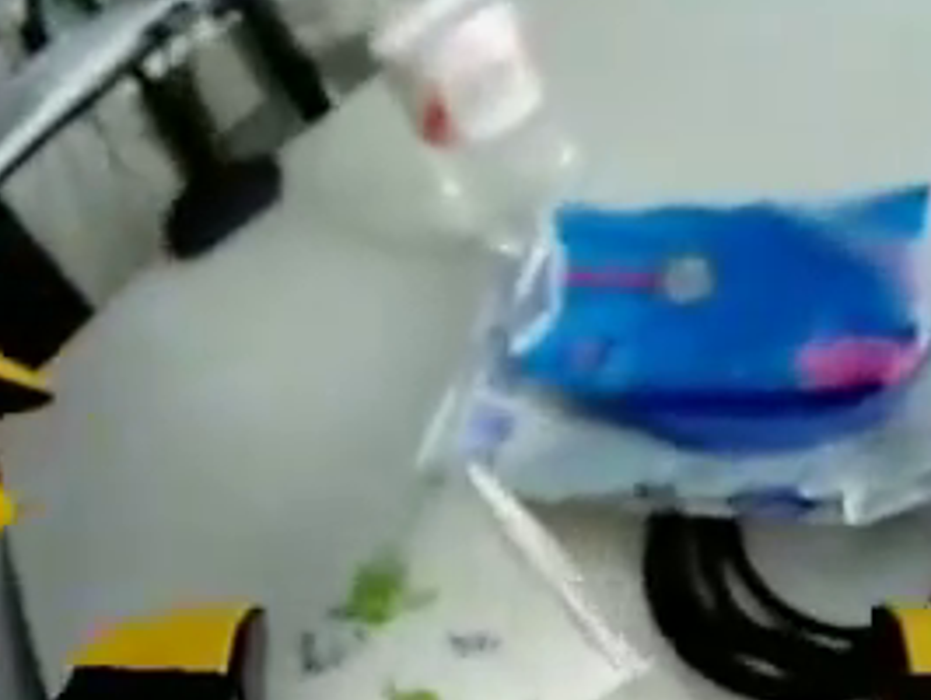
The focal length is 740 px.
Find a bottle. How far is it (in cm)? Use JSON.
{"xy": [456, 64], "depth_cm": 27.2}
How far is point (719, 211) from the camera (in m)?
0.242
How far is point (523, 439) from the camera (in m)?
0.235
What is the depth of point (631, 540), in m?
0.214
